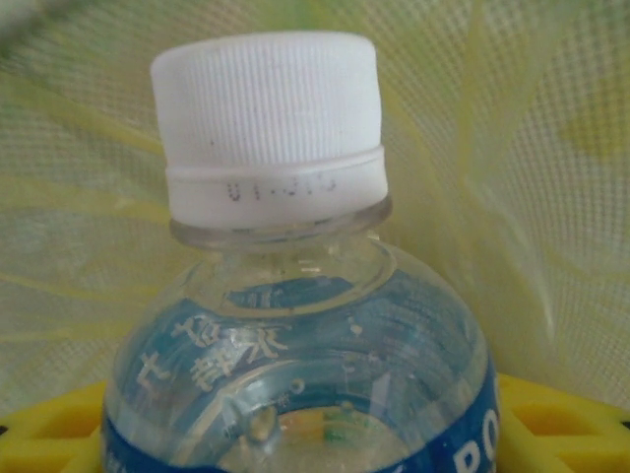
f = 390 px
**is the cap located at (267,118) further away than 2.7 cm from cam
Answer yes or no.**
Yes

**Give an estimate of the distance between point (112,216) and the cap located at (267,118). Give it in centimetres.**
12.4 cm

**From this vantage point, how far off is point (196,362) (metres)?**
0.062 m

